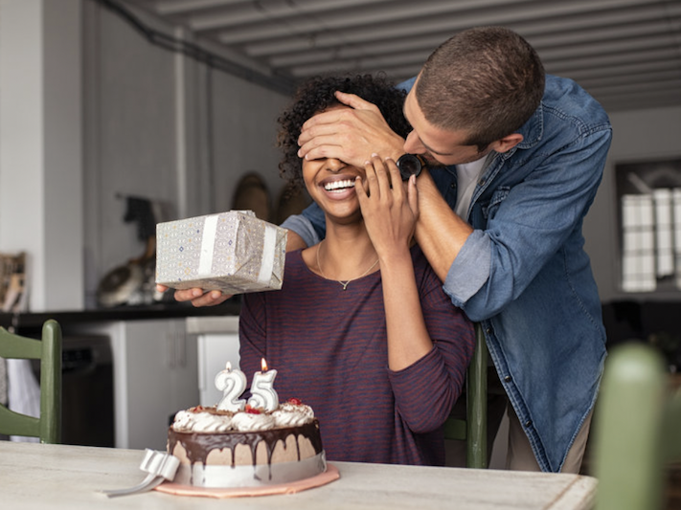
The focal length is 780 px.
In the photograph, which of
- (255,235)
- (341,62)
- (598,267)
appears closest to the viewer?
(255,235)

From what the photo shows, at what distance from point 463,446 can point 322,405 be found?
48cm

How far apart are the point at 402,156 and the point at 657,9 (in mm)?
4999

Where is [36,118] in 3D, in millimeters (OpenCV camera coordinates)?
(-1644, -742, 4186)

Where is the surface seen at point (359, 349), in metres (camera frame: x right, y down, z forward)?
(0.04, 0.18, 1.49)

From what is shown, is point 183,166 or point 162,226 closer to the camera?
point 162,226

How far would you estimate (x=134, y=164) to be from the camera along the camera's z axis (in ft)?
17.6

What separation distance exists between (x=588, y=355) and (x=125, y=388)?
117 inches

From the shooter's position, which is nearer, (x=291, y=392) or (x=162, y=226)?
(x=162, y=226)

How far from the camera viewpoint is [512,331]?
4.87ft

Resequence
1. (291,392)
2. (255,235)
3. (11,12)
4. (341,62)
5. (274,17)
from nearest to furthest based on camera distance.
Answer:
(255,235), (291,392), (11,12), (274,17), (341,62)

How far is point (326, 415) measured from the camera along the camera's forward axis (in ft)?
4.76

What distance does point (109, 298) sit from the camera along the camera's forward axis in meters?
4.86

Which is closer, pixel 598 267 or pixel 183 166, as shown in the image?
pixel 183 166

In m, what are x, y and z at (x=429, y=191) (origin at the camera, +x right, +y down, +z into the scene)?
(0.16, -0.12, 1.42)

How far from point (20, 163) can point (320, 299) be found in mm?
3200

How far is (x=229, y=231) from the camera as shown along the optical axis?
1.16 meters

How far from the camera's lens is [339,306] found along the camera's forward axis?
5.07 feet

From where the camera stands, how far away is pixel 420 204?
141 centimetres

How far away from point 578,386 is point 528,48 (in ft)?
2.24

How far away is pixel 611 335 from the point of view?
742cm

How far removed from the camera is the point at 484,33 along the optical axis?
1.25m

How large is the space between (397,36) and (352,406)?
5107 millimetres
